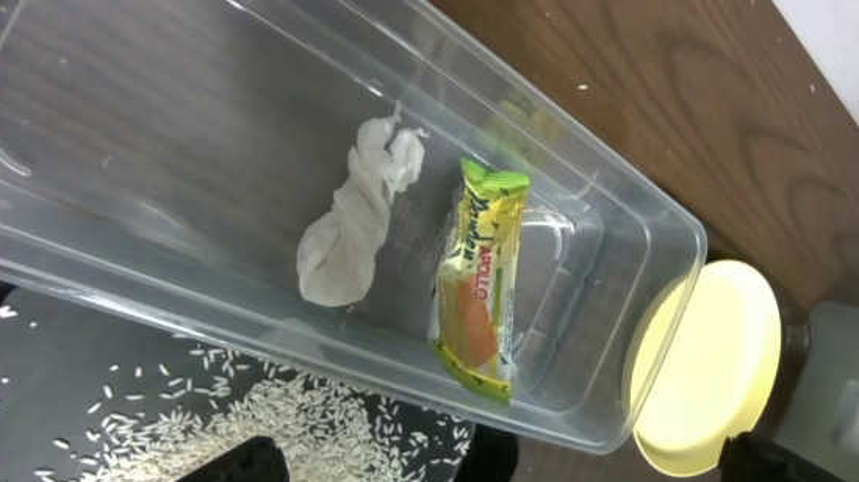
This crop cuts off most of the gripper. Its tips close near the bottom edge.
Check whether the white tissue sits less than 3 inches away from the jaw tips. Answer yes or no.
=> No.
